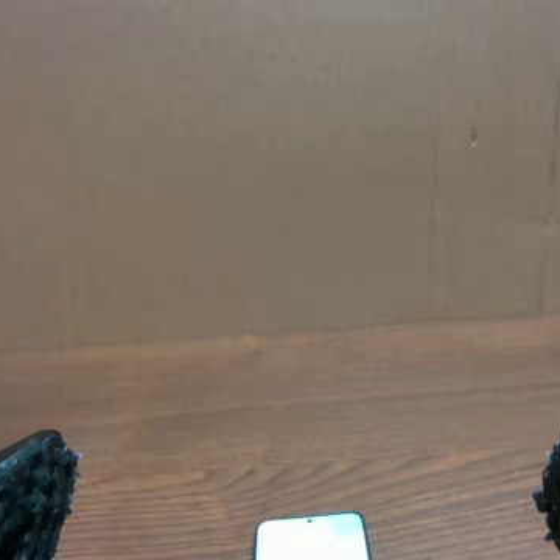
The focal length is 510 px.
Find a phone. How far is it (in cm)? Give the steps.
Position in the image: (318, 537)
Endpoints: (257, 535), (366, 535)
Size in the image = 366 - 257 = 109 px
Real size ≈ 7.4 cm
Depth = focal length * real size / size in the image = 510 * 7.4 / 109 = 34.6 cm
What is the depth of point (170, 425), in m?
0.481
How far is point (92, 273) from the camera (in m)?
0.626
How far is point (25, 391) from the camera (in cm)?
55.9
